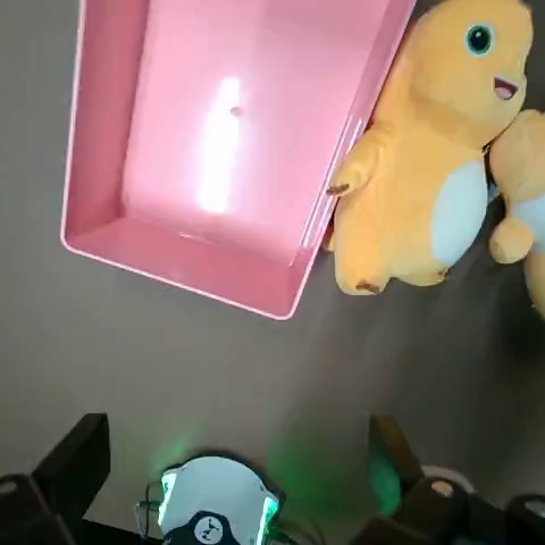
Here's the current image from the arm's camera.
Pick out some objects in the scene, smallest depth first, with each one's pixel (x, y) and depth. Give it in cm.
- yellow dinosaur plush toy: [412, 190]; 34.2 cm
- pink plastic bin: [207, 140]; 46.5 cm

